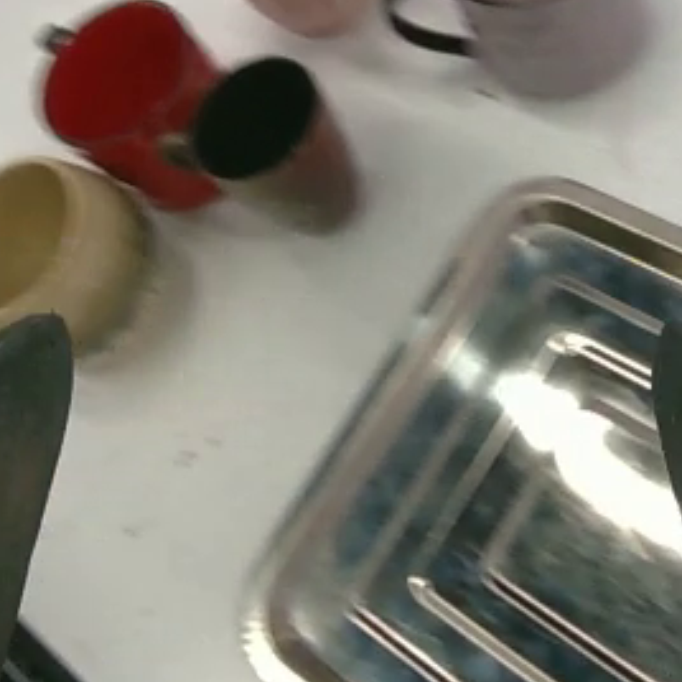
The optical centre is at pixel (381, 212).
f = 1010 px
How is the base-up brown mug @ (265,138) positioned relative to the camera? Give its x, y, z in cm, where the axes are x right, y down, z forward.
[-5.7, -3.7, 49.9]

